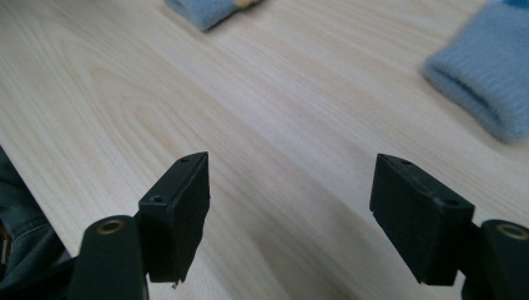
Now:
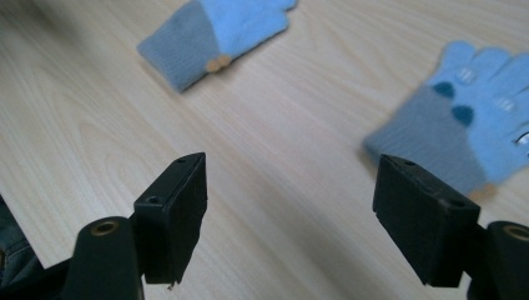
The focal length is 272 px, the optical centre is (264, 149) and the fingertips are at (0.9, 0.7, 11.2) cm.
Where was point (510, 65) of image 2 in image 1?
out of view
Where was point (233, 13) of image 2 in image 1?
out of view
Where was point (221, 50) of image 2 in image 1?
out of view
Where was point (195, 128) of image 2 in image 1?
[224, 66]
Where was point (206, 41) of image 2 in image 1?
out of view
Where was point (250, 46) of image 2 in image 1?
out of view
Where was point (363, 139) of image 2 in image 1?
[424, 61]
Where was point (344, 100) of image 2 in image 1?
[393, 29]
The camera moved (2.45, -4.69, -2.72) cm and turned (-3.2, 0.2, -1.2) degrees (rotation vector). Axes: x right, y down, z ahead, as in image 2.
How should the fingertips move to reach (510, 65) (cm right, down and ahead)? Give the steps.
In image 1: out of view, so can't triangulate
Estimated depth ≈ 17.6 cm
Right of the camera ≈ 16.1 cm
Down from the camera ≈ -5.5 cm
Offset = (right, down, depth) - fingertips = (16.1, -5.5, 17.6) - (0.9, 0.7, 11.2) = (15.2, -6.2, 6.4) cm
Between the fingers? no
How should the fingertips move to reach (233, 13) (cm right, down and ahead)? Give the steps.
In image 1: out of view, so can't triangulate
Estimated depth ≈ 21.5 cm
Right of the camera ≈ -2.4 cm
Down from the camera ≈ -10.9 cm
Offset = (right, down, depth) - fingertips = (-2.4, -10.9, 21.5) - (0.9, 0.7, 11.2) = (-3.3, -11.6, 10.3) cm
Between the fingers? no
